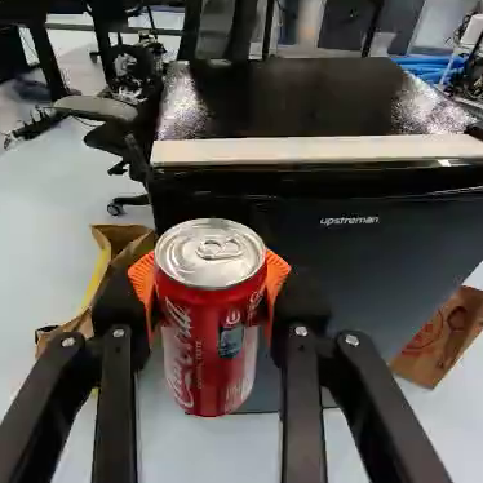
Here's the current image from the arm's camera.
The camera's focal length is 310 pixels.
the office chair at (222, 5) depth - 0.759 metres.
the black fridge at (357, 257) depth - 0.418 metres.
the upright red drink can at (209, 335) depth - 0.151 metres.
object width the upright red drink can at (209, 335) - 0.045 metres.
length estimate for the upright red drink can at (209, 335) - 0.117 metres.
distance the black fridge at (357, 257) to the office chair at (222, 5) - 0.678 metres.
